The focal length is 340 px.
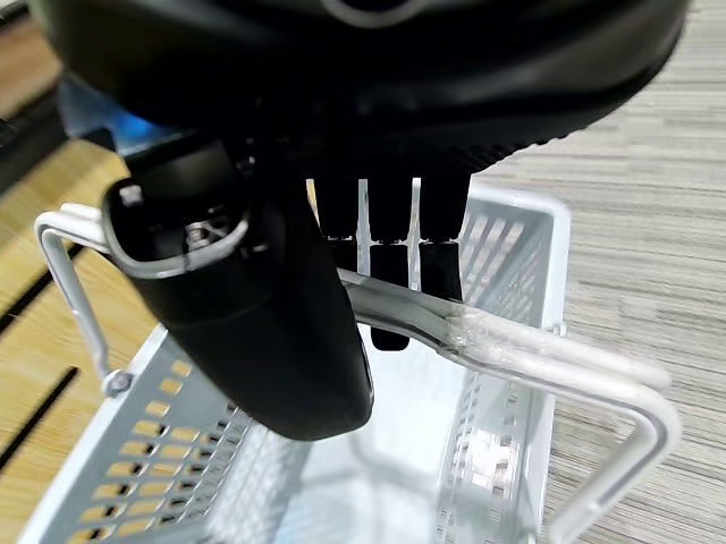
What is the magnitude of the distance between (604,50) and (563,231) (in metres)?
0.242

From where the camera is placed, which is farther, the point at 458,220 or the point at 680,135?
the point at 680,135

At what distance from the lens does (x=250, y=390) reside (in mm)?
72

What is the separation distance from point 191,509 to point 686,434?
26.48 inches

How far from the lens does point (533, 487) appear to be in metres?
0.185

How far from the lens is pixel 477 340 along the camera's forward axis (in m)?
0.089

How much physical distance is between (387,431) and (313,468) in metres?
0.088

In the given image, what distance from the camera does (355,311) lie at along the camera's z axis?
0.097 meters

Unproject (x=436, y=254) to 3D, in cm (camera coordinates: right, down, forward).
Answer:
(3.0, -1.1, 13.7)

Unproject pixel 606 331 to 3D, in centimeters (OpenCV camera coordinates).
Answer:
(45.8, 9.2, 63.7)

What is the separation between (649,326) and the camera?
62.0 centimetres

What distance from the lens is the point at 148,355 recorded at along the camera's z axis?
9.59 inches

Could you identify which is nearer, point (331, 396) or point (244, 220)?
point (244, 220)

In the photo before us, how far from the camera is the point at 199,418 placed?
29.0 centimetres

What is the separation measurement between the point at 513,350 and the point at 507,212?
0.227m

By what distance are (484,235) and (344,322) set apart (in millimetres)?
266

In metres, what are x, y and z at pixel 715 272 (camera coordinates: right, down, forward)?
(0.679, -0.018, 0.645)

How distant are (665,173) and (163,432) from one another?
43.90 inches

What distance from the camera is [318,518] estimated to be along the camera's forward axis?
0.337 meters

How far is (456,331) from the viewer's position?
0.090 m

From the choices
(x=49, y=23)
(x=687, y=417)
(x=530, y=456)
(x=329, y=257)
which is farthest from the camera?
(x=687, y=417)

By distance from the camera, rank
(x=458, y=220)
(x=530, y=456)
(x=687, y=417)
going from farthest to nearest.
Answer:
(x=687, y=417) > (x=530, y=456) > (x=458, y=220)

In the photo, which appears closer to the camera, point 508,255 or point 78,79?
point 78,79
